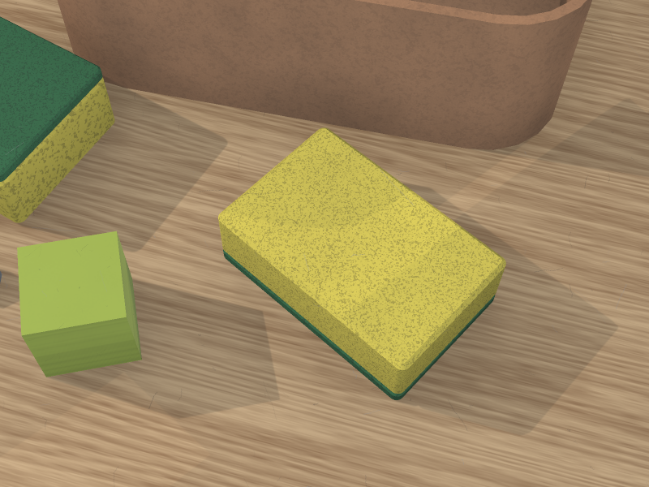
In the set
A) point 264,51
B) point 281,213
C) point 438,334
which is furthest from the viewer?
point 264,51

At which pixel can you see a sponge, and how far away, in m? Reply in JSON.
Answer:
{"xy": [360, 260], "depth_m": 0.394}

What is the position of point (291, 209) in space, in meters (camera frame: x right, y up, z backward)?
(-0.014, 0.014, -0.407)

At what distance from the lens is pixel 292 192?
411 mm

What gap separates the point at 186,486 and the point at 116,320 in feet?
0.237

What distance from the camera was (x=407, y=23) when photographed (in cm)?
40.5

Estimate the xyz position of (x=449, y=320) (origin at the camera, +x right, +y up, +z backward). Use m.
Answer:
(0.050, -0.031, -0.381)

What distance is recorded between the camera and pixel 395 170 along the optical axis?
0.460 metres

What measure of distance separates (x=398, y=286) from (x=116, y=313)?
113 mm

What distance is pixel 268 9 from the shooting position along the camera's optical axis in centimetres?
41.5

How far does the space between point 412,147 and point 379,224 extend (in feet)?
0.255

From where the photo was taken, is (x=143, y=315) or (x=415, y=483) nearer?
(x=415, y=483)

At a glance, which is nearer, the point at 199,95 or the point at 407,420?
the point at 407,420

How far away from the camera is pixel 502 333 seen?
1.364 feet

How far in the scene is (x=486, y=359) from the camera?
16.11 inches

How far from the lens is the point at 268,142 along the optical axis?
0.468m

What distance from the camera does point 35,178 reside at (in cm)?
43.2

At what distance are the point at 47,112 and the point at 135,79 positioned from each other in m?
0.064
